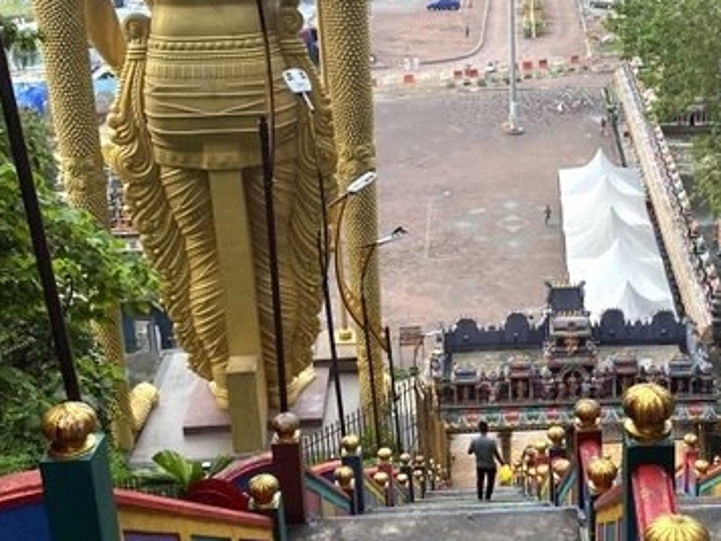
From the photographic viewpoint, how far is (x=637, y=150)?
91.1 feet

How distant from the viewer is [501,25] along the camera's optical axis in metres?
46.1

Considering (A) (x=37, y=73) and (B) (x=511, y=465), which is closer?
(B) (x=511, y=465)

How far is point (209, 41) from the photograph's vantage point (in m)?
10.4

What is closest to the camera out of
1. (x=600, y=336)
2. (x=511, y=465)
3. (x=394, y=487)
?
(x=394, y=487)

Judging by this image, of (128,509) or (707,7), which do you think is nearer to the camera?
(128,509)

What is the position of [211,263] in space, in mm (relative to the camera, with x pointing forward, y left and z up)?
(11493, 1463, 85)

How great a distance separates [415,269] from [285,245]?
39.3 ft

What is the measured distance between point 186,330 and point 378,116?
2329 centimetres

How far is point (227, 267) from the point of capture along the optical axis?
1135cm

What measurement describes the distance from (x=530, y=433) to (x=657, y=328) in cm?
275

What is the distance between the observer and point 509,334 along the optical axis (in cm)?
1770

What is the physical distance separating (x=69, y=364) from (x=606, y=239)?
1674 centimetres

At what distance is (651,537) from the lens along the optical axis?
326cm

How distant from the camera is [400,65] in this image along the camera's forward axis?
135 ft

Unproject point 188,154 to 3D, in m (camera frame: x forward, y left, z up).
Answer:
(10.80, 1.59, 1.10)

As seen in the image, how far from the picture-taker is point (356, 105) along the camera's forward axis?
35.0ft

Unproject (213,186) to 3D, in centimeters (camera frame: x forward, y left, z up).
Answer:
(1101, 139, 81)

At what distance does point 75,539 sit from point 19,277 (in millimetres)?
2782

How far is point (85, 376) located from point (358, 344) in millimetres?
5775

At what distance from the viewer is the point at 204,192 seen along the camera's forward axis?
1109 cm

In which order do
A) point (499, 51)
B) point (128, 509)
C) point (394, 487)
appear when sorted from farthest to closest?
point (499, 51)
point (394, 487)
point (128, 509)

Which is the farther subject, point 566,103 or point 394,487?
point 566,103
